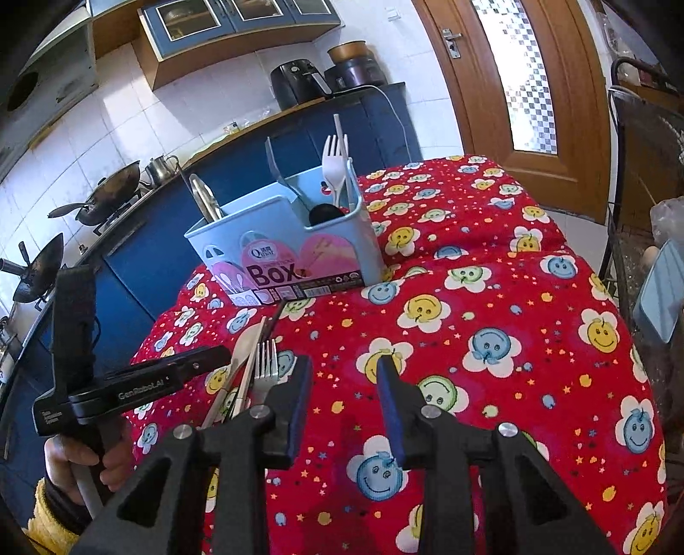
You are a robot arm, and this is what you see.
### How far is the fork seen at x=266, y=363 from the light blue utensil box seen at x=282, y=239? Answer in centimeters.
Approximately 10.8 cm.

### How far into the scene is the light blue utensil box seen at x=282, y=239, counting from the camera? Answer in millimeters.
The depth is 222 mm.

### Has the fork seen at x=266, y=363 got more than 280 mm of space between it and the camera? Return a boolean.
false

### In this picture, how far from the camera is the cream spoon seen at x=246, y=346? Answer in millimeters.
233 mm, roughly.

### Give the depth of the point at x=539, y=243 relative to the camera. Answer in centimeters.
Approximately 20.9 cm.

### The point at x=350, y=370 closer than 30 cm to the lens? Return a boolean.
true

